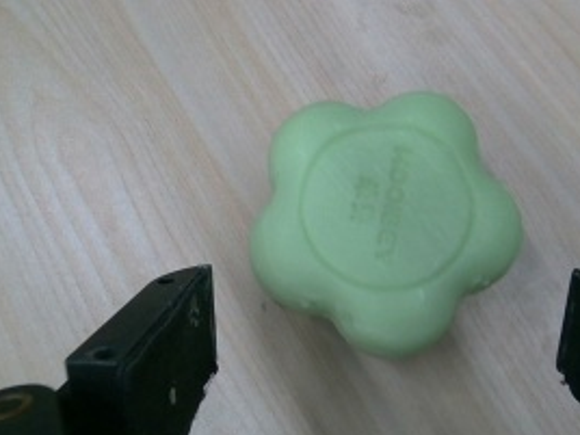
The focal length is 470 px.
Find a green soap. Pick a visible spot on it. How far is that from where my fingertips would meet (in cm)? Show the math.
Where the fingertips would meet: pixel (378, 284), depth ≈ 11.2 cm
Green soap: pixel (388, 230), depth ≈ 10.2 cm
Ahead = object depth − fingertip depth = 10.2 − 11.2 = -1.0 cm
Right of the fingertips ≈ 0.1 cm
Down from the fingertips ≈ -1.2 cm
Total distance = √(ahead² + right² + down²) = √((-1.0)² + 0.1² + (-1.2)²) = 1.6 cm
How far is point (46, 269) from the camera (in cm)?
13.6
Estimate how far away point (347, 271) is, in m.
0.10
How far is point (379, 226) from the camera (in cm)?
10.2
